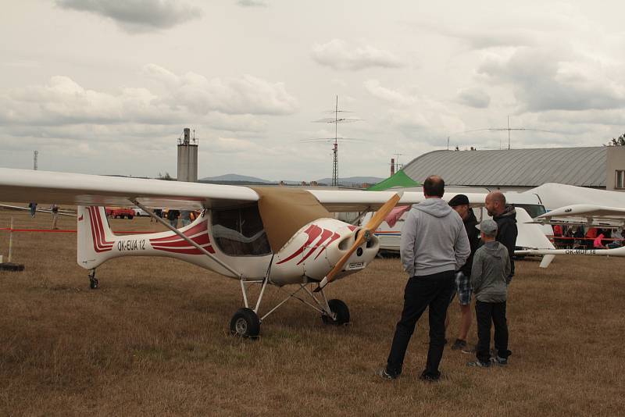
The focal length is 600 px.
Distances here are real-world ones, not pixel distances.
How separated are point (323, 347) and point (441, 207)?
2.39 meters

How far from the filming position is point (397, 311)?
9.38 m

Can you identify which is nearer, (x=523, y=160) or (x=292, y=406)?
(x=292, y=406)

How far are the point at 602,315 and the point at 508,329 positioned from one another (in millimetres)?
2230

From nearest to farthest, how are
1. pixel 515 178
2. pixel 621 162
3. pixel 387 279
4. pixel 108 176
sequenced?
pixel 108 176
pixel 387 279
pixel 621 162
pixel 515 178

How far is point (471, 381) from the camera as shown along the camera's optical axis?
18.3 ft

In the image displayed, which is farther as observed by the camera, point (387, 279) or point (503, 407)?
point (387, 279)

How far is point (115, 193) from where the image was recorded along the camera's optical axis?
6.71 metres

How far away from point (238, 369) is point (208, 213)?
9.82 feet

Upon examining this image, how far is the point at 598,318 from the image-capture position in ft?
29.9

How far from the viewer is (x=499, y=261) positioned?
609 centimetres

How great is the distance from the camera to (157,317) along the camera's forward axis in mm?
8547

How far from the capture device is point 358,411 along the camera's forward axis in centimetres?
477

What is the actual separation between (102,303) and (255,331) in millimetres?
3538

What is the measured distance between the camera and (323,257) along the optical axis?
22.0ft

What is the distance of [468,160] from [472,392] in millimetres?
51522

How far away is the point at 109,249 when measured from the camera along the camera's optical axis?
33.2 feet

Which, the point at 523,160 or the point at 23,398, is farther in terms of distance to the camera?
the point at 523,160

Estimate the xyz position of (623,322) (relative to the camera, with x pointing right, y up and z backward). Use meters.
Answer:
(4.55, -1.68, -8.79)

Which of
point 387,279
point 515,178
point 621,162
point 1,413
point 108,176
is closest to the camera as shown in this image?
point 1,413

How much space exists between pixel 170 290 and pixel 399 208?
180 inches

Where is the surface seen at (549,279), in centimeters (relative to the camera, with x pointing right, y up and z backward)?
(540, -163, -1367)

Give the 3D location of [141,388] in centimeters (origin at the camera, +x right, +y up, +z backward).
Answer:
(-149, -157, -523)
